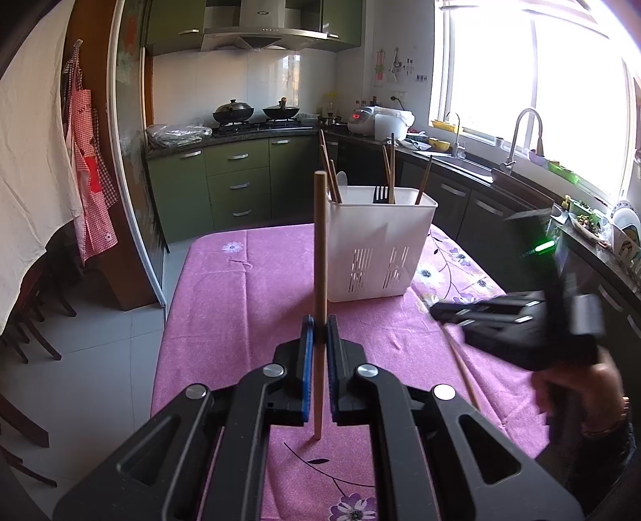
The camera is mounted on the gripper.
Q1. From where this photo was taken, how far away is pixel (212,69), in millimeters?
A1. 1442 millimeters, roughly.

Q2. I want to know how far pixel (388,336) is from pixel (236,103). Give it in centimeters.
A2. Best guess: 187.6 centimeters.

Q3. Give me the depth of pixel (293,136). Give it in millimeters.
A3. Somewhere near 1654 millimeters.

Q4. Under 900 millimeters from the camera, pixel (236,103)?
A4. Nope

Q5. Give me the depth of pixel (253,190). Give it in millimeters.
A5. The depth is 1760 millimeters.

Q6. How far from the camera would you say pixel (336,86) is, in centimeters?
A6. Roughly 198.4 centimeters from the viewpoint.

